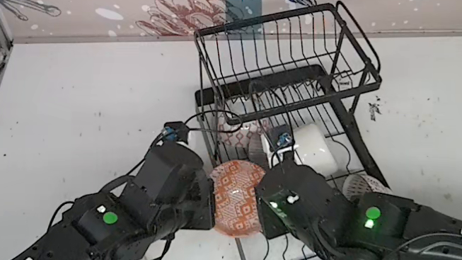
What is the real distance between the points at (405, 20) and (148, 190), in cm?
89.9
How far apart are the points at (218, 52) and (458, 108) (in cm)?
55.5
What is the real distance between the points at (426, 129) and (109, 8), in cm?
75.8
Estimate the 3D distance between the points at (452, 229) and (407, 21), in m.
0.831
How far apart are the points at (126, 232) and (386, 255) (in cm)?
27.2
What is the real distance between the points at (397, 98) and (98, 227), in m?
0.772
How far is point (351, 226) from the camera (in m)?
0.566
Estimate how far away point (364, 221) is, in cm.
55.5
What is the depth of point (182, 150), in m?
0.635
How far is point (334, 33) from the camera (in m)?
0.940
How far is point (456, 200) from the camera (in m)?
0.964
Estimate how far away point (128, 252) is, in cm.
55.2
